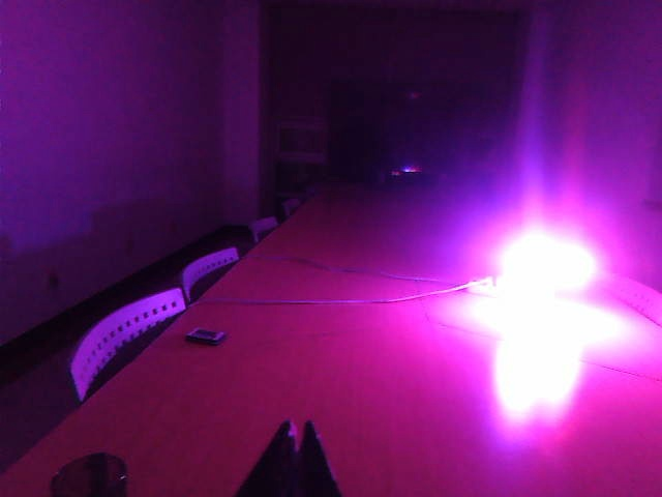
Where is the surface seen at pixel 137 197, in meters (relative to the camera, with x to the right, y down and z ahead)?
(-1.664, -0.413, 3.929)

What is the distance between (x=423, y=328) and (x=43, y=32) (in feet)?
9.423

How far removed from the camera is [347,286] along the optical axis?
1653 millimetres

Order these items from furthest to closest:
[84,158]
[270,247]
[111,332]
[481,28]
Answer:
[481,28] > [84,158] > [270,247] > [111,332]

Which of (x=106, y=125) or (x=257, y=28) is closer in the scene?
(x=106, y=125)

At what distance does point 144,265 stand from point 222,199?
215.7 centimetres

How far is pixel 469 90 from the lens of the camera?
5350mm

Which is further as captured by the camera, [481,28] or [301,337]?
[481,28]

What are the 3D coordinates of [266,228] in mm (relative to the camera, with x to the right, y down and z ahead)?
(-395, -104, 2627)

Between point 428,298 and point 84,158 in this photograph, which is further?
point 84,158

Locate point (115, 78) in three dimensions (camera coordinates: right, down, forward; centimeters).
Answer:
(-165.9, -126.3, 354.1)

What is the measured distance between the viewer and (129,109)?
12.343 ft

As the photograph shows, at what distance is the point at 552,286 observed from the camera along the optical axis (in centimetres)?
162.3

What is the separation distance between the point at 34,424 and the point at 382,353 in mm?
1799

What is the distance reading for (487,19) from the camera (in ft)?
16.962

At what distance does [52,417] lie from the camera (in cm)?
212.2

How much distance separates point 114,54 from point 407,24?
3.367m

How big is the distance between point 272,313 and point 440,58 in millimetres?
4898

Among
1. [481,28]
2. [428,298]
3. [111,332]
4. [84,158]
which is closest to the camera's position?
[111,332]

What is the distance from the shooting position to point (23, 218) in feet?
8.809

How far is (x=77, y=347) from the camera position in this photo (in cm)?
94.0

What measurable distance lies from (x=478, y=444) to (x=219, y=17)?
589.9 centimetres

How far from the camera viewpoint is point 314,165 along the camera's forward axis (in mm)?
6338
